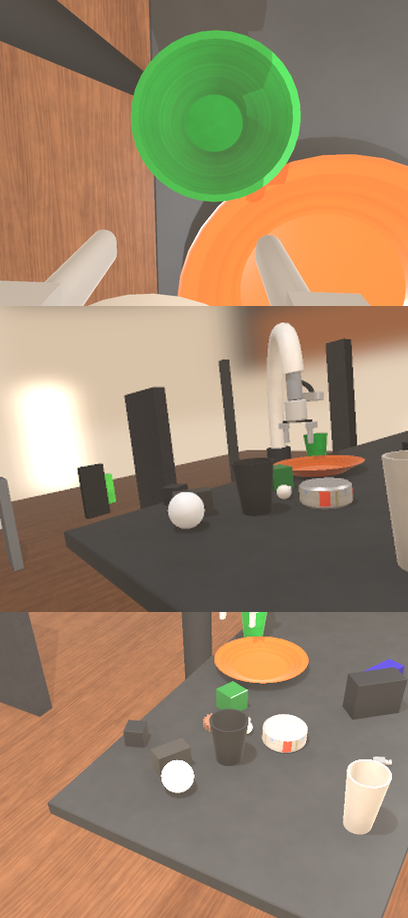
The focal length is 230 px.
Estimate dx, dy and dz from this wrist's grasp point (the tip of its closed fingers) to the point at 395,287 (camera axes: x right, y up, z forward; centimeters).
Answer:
(15.4, -5.4, 6.0)

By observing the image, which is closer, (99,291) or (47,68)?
(47,68)

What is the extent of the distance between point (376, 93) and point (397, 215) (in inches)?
3.47

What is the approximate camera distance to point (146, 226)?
84.2 cm

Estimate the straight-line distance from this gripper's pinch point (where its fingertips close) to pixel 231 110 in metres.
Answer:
0.098

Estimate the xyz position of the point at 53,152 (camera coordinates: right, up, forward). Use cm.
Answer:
(-53.0, 0.3, 82.8)

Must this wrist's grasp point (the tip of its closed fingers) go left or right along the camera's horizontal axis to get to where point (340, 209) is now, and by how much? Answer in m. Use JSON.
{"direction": "right", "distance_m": 0.109}

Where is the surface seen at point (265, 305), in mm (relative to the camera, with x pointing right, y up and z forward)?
(48, -119, 184)

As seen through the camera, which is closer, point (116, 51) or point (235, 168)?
point (235, 168)

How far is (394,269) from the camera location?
176 mm

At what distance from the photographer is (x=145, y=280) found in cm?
86.4

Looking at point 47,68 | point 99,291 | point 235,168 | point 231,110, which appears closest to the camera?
point 235,168

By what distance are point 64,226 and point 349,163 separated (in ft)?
3.156

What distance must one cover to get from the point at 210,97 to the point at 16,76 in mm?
936

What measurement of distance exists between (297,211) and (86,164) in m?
0.814

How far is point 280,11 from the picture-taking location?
0.540ft

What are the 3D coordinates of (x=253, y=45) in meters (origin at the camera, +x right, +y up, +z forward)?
(0.019, 0.041, 0.090)

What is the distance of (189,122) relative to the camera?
0.562 ft

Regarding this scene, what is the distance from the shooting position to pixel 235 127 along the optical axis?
170mm

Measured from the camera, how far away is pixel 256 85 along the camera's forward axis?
0.384ft

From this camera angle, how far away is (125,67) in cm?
58.3

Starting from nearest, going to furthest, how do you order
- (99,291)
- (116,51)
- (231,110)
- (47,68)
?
(231,110) → (116,51) → (47,68) → (99,291)

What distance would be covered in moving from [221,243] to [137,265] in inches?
32.09

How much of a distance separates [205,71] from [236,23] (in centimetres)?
6.9

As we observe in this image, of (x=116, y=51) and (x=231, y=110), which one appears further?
(x=116, y=51)

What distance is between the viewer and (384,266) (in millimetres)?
176

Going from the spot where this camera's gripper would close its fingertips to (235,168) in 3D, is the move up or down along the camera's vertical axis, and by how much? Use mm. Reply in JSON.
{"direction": "up", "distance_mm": 39}
